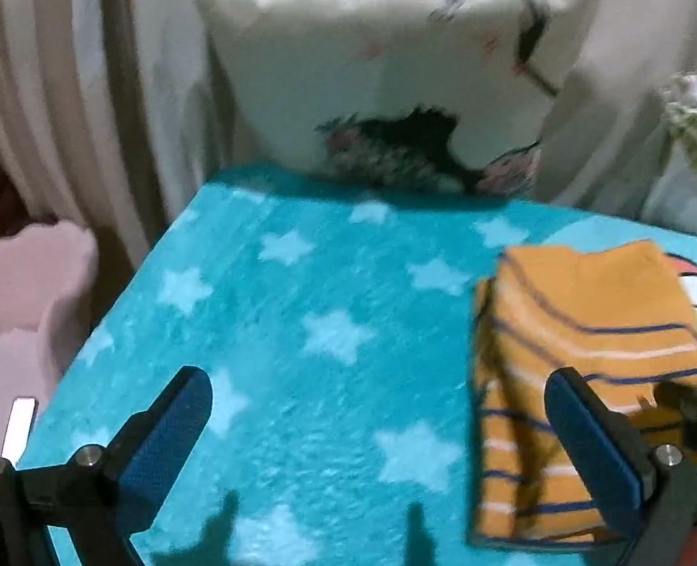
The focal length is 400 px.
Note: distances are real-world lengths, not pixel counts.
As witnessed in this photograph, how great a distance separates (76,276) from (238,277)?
48.2 cm

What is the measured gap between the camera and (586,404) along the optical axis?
3.26 inches

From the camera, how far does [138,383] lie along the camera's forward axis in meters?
0.28

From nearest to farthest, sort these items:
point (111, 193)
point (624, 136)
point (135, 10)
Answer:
point (135, 10)
point (624, 136)
point (111, 193)

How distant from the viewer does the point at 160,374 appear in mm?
290

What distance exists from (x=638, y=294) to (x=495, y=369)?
140 mm

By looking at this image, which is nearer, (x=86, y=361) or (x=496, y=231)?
(x=86, y=361)

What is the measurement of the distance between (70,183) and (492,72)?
810 mm

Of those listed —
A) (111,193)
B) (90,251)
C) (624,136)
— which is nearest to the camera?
(624,136)

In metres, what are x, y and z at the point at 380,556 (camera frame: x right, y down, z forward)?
(0.016, 0.169, 0.200)

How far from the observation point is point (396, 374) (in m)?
0.29

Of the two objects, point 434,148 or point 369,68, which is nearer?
point 369,68

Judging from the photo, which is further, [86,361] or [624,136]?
[624,136]

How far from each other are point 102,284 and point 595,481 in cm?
94.8

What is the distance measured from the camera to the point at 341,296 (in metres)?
0.35

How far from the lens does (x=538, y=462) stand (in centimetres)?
18.7

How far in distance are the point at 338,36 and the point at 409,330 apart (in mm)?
257

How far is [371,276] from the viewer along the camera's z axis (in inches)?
14.29

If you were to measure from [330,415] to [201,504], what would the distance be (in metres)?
0.11

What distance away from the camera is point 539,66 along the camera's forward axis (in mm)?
284

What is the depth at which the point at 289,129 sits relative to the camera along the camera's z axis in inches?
15.71

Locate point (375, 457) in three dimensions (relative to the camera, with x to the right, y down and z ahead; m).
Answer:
(0.016, 0.118, 0.248)

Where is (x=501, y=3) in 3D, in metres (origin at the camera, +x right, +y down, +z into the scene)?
(0.118, -0.221, 0.238)
